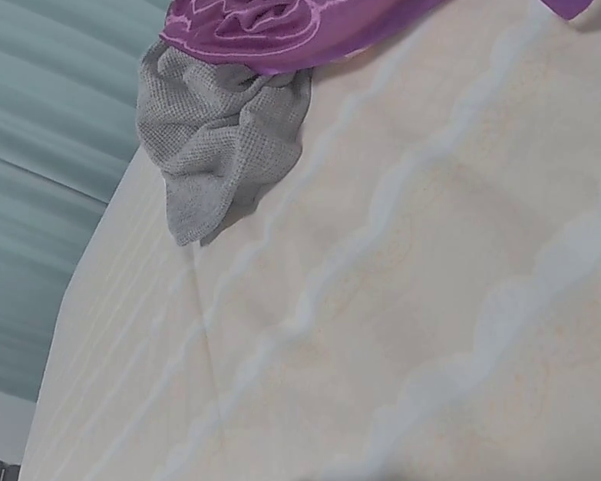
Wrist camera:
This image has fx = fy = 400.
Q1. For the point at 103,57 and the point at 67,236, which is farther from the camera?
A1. the point at 67,236

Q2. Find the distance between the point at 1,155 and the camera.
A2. 131 centimetres

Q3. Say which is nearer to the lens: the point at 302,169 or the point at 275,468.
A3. the point at 275,468

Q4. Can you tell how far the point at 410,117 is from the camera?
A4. 19 centimetres

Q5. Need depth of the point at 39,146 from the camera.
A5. 135 centimetres

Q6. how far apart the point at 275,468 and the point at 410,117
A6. 17 centimetres

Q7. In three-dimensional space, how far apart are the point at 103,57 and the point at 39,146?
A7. 43 centimetres

